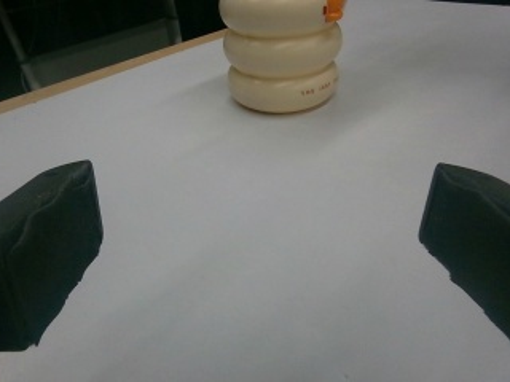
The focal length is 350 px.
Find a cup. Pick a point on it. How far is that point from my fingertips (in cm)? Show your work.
Where the fingertips would meet: pixel (266, 197), depth ~ 11.2 cm
Cup: pixel (282, 61), depth ~ 27.7 cm
Ahead = object depth - fingertip depth = 27.7 - 11.2 = 16.5 cm
Right of the fingertips ~ 2.8 cm
Down from the fingertips ~ -10.6 cm
Straight-line distance = sqrt(ahead**2 + right**2 + down**2) = sqrt(16.5**2 + 2.8**2 + (-10.6)**2) = 19.8 cm
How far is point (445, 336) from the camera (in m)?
0.146
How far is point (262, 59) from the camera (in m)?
0.280
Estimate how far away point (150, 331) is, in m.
0.159
